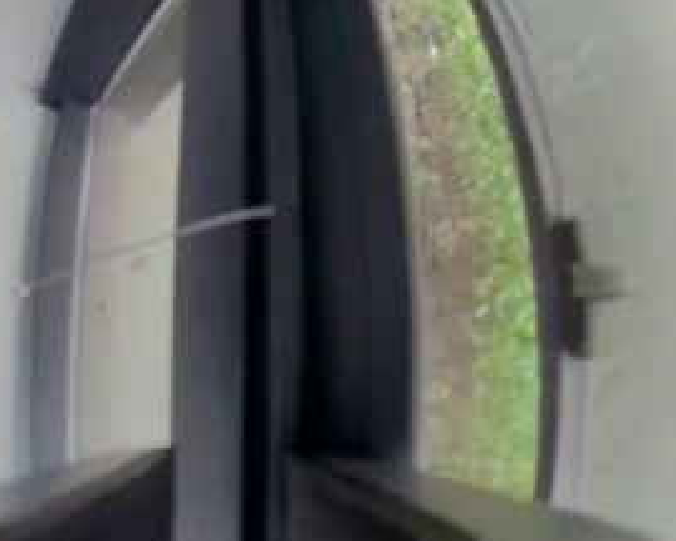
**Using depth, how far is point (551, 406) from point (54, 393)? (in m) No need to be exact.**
0.74

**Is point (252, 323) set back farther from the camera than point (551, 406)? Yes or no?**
No.

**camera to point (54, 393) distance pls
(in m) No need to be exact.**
0.55

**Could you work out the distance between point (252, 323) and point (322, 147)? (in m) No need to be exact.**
0.07

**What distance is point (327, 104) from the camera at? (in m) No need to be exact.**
0.13

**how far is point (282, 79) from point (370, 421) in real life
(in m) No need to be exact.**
0.12

